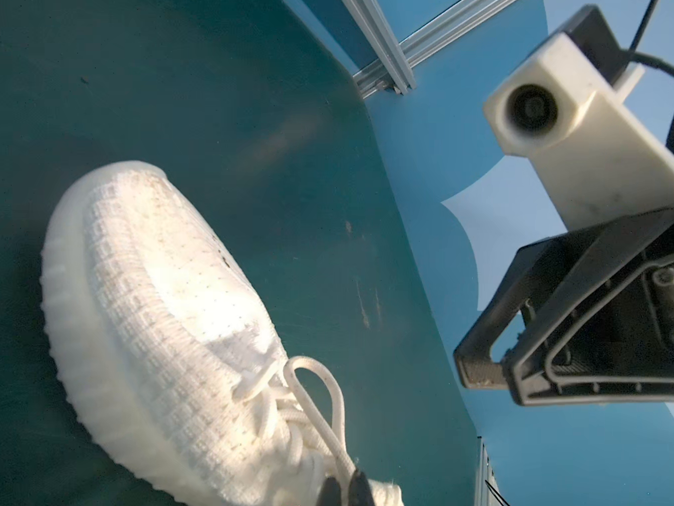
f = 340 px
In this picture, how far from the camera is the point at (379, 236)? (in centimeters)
I'd say 49 centimetres.
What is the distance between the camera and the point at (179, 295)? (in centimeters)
12 centimetres or so.
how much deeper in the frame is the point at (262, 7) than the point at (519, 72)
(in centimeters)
It's 25 centimetres farther away.
